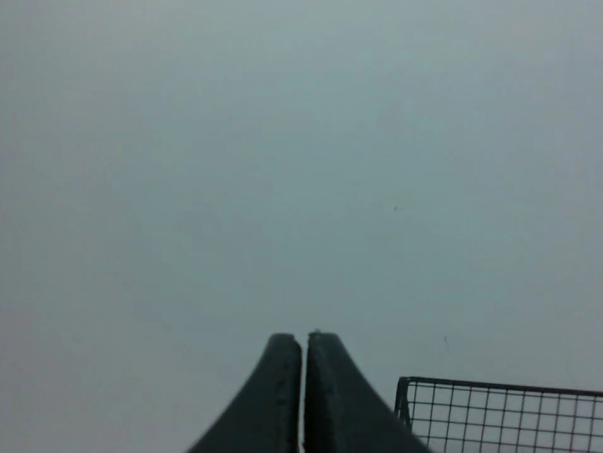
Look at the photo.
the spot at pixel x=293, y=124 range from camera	518 mm.
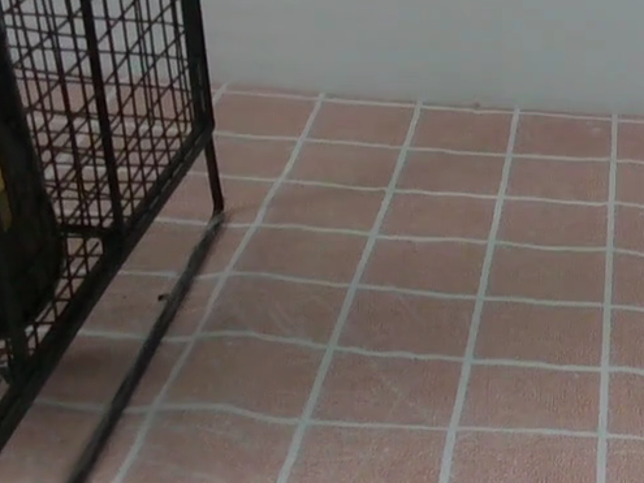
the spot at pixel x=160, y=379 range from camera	412 mm.
